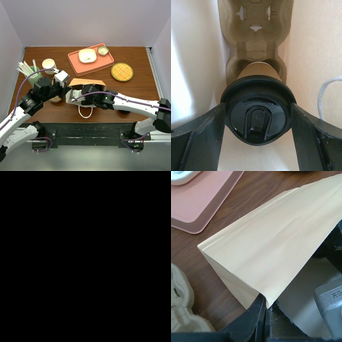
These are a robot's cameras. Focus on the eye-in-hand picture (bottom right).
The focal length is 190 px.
what depth is pixel 256,205 at
1. 25.7 cm
2. 7.8 cm
3. 46.8 cm
4. 14.2 cm
Answer: 3. 46.8 cm
Determine whether pixel 316,264 is located at a distance greater than 20 cm from the camera.
1. No
2. Yes
Answer: 2. Yes
Which is further into the scene, pixel 203,275 or pixel 174,313?
1. pixel 174,313
2. pixel 203,275
Answer: 2. pixel 203,275
How far back from the lens is pixel 186,292?
1. 62.5 cm
2. 16.8 cm
3. 120.5 cm
4. 32.4 cm
Answer: 4. 32.4 cm
Compute the depth of pixel 204,220 in camera coordinates.
1. 23.6 cm
2. 43.6 cm
Answer: 2. 43.6 cm
Please report the distance between the lens and pixel 279,253.
1. 10.5 cm
2. 30.3 cm
3. 21.2 cm
4. 14.9 cm
Answer: 4. 14.9 cm
